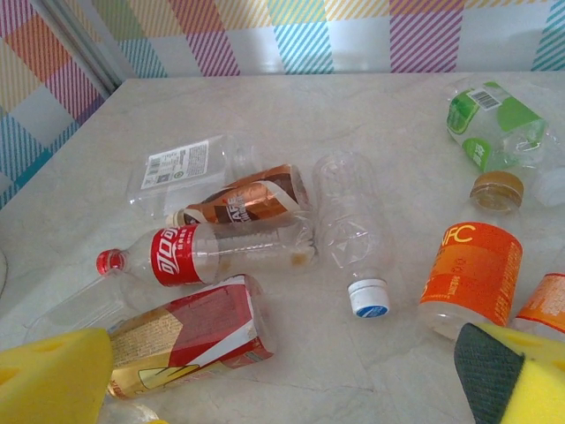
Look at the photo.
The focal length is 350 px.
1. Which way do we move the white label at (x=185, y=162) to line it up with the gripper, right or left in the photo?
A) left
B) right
B
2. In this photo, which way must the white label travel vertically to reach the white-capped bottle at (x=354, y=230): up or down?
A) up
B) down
B
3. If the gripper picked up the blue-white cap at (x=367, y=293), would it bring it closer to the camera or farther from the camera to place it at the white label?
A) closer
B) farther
B
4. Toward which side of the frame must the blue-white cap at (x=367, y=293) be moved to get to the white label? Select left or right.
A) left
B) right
A
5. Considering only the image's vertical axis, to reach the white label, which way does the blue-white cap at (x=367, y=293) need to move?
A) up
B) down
A
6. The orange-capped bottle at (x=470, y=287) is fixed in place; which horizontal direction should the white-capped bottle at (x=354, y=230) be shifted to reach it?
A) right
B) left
A
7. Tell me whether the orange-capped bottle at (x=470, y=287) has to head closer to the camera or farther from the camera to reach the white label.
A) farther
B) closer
A
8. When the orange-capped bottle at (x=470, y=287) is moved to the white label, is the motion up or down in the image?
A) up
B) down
A
